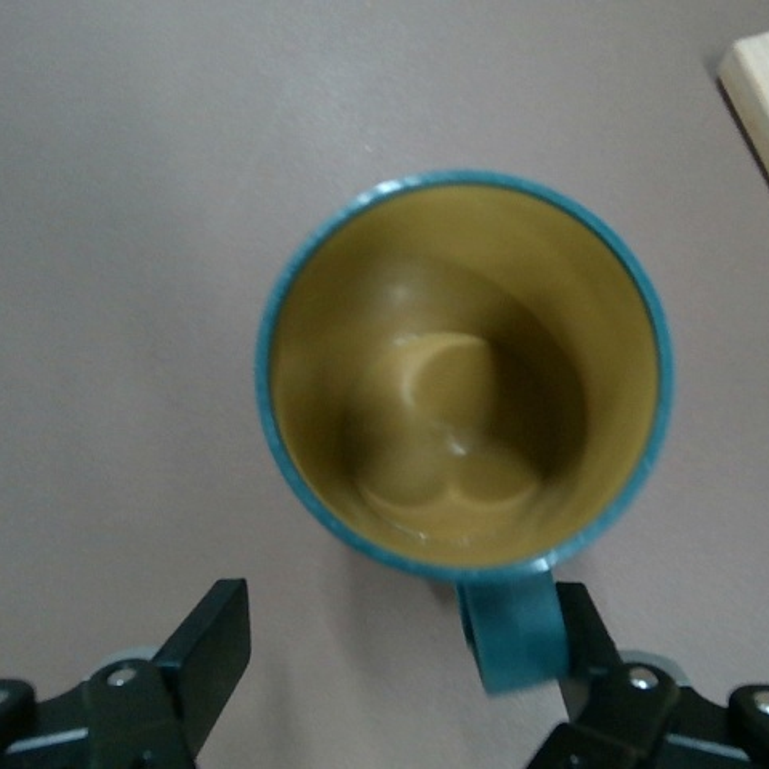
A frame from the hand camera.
whats the distance to the loop handle from the gripper fingers -> 1.8 inches
